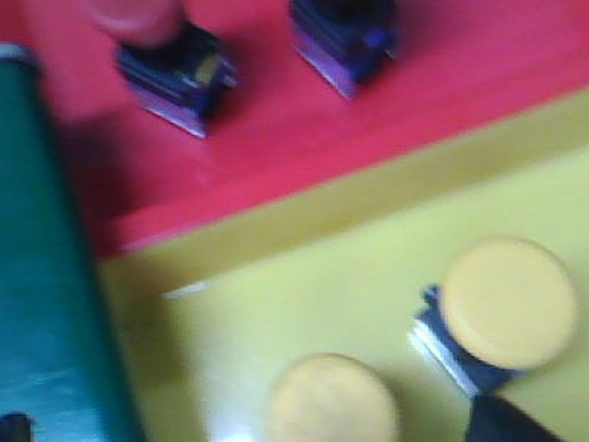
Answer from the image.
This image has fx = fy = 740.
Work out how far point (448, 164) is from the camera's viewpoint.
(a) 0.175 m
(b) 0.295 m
b
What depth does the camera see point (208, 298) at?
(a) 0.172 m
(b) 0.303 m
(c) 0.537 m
b
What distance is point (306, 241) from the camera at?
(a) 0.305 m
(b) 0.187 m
a
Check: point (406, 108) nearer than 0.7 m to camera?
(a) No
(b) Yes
b
